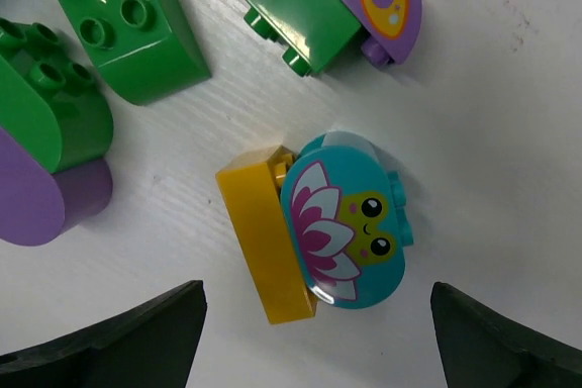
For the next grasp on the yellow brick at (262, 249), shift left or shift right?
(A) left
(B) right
A

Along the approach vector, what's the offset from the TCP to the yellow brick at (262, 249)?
9 millimeters

